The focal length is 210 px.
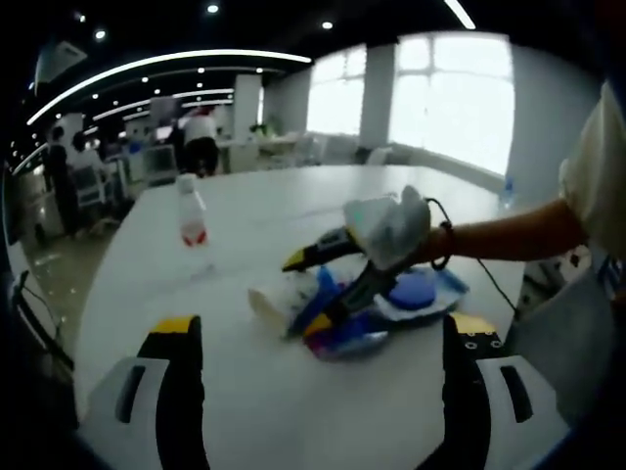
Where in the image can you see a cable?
(489, 275)

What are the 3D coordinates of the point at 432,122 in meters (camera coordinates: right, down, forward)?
(1.373, -1.320, 2.052)

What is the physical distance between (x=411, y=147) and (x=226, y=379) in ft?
9.364

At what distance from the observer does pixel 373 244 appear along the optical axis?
17.6 cm

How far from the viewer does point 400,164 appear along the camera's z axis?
260.9 cm

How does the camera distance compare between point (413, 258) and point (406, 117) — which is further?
point (406, 117)

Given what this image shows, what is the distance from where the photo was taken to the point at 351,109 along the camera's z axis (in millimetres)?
3167

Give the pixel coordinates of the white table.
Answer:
(254, 412)

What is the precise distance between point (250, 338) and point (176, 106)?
3413 millimetres

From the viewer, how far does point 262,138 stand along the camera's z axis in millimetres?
3059

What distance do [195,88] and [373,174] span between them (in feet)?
20.334

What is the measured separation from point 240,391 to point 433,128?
110.19 inches

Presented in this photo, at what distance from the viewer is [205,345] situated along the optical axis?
21.1 cm

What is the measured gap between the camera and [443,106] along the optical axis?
1.852 m

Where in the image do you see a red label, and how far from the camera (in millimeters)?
(200, 237), 298 millimeters

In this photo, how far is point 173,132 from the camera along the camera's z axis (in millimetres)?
1731

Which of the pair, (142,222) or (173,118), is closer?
(142,222)

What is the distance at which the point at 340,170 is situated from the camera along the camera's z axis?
1.184 m

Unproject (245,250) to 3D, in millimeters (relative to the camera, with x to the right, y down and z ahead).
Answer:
(-158, 42, 415)

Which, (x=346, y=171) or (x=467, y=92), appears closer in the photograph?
(x=346, y=171)
